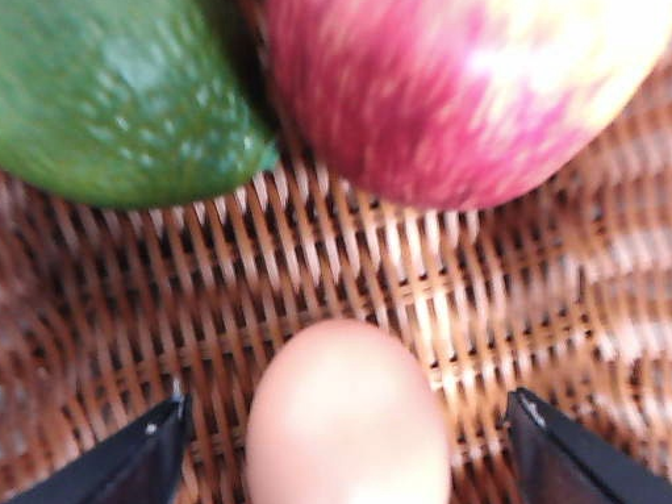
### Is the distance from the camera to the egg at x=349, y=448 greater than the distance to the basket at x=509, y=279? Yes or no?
no

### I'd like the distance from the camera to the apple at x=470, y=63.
8.3 cm

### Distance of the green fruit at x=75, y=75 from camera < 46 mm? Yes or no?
no

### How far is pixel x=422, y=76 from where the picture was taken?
8.5 cm

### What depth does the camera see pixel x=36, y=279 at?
14.4 cm

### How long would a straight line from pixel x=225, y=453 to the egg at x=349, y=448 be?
5.3 cm

